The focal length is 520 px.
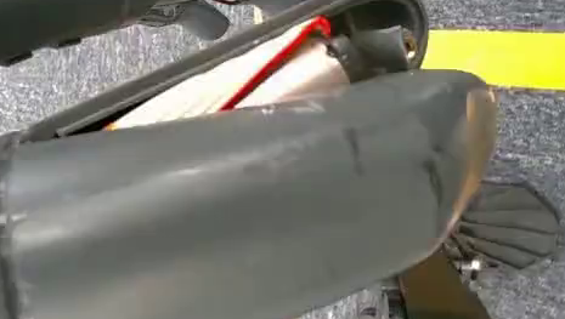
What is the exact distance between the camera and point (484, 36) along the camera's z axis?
0.580 meters

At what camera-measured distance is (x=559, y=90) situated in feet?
1.800

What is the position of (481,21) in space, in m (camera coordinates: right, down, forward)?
(0.227, -0.158, 0.579)

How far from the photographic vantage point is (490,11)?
57.2 cm

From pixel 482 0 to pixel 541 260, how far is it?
30.0 cm

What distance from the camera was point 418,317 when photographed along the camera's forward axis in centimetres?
31.8

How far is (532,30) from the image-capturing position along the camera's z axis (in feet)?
1.813

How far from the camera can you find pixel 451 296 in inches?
13.64

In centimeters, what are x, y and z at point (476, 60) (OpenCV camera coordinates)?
(22.4, -11.5, 58.9)

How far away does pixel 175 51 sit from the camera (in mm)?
837

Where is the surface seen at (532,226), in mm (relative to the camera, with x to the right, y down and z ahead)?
(277, 74, 577)

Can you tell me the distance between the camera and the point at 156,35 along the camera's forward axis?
2.803 ft

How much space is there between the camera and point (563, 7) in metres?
0.533
